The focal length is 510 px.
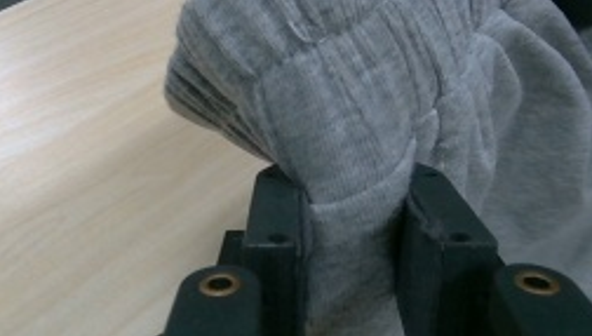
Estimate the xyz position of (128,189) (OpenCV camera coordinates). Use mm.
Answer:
(-85, 11, 259)

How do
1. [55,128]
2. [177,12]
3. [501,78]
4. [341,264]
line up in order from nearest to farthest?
[341,264], [501,78], [55,128], [177,12]

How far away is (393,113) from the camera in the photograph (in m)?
0.099

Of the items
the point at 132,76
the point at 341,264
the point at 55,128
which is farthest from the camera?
the point at 132,76

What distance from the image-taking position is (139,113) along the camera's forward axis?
0.945 ft

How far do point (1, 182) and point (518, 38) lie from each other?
24.5cm

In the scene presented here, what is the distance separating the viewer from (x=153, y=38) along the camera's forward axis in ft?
1.067

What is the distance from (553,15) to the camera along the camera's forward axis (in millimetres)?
138

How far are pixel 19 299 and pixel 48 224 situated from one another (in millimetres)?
38

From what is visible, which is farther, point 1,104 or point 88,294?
point 1,104

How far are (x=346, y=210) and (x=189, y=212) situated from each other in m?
0.171

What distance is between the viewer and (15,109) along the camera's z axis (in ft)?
0.936

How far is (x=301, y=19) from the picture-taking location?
0.092 metres

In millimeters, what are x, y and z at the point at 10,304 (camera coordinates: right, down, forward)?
(-125, 60, 223)

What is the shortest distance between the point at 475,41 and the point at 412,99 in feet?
0.112

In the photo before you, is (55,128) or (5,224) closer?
(5,224)

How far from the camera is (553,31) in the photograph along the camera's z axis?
14.0cm

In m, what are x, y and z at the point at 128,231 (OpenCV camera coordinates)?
(-0.081, 0.031, 0.246)

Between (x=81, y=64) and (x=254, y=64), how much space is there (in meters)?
0.253

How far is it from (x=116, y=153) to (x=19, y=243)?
63 millimetres

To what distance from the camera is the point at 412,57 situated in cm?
10.2

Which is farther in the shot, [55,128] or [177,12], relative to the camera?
[177,12]

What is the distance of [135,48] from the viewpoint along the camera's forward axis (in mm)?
319
